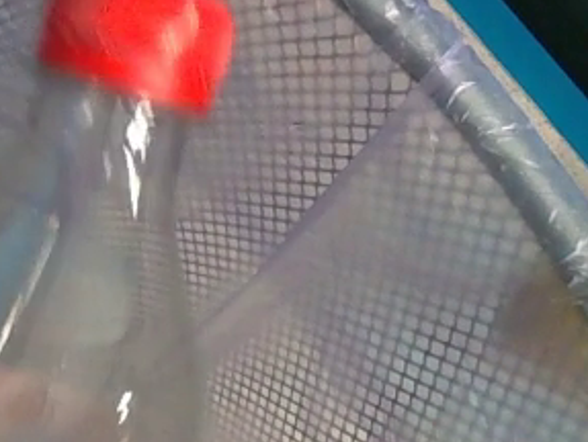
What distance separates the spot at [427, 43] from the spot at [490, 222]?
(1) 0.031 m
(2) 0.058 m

(1) 0.031 m

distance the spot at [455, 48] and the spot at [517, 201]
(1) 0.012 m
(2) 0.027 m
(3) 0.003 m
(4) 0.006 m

(2) 0.027 m

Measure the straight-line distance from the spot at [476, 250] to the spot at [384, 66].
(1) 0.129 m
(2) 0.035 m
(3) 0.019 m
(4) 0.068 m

(2) 0.035 m

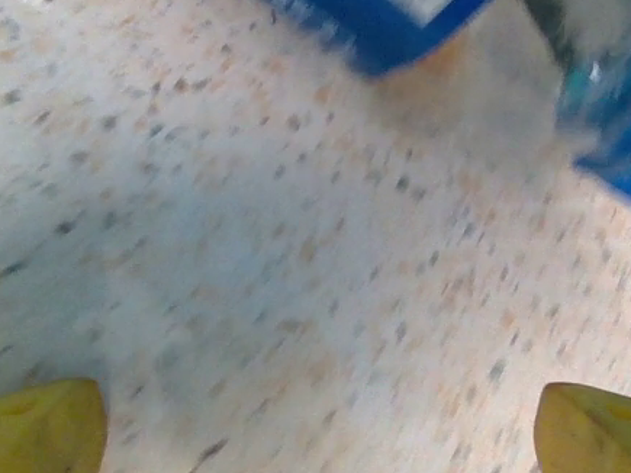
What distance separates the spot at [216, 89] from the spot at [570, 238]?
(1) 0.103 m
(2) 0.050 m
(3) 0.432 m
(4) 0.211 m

(1) 0.103 m

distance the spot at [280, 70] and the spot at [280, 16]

0.011 m

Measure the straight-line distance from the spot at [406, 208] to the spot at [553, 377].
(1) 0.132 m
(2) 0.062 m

(2) 0.062 m

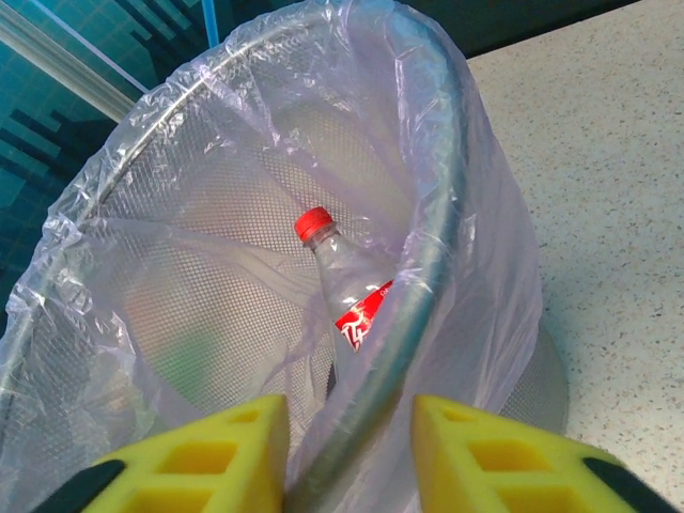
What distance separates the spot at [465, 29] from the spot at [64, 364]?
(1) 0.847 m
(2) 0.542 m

(2) 0.542 m

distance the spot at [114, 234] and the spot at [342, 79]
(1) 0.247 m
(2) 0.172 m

(2) 0.172 m

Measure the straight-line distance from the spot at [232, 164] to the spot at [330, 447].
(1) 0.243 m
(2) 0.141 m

(1) 0.243 m

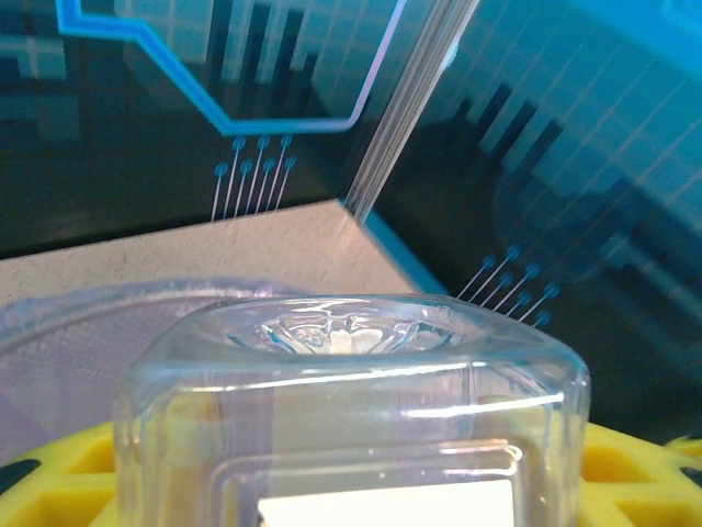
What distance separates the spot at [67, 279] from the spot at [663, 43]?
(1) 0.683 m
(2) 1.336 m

(1) 0.683 m

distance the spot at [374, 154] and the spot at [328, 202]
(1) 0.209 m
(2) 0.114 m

(2) 0.114 m

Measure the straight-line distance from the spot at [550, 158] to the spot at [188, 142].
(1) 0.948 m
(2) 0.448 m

(2) 0.448 m

